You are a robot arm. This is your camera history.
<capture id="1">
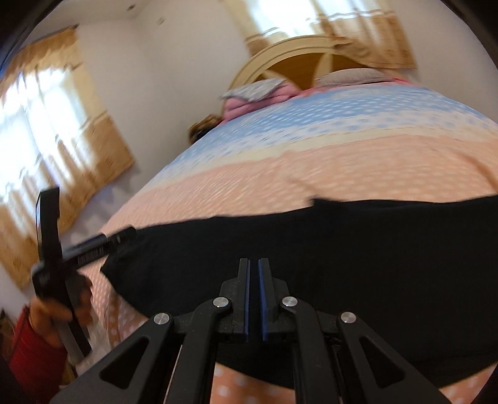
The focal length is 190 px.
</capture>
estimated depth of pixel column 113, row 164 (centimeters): 130.5
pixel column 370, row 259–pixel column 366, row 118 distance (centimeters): 48.5
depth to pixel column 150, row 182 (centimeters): 78.1
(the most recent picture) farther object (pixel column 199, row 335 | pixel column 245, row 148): pixel column 245, row 148
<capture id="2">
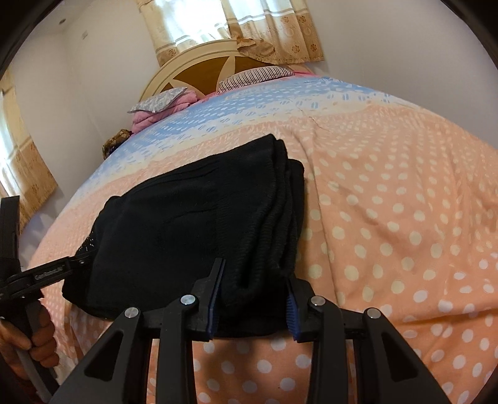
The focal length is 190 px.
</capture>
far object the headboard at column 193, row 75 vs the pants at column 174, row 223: headboard
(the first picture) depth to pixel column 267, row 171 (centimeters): 37.2
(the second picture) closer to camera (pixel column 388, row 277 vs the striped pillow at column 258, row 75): pixel column 388, row 277
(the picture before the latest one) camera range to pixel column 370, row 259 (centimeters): 11.9
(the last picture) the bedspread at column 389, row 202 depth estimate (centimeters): 12.9
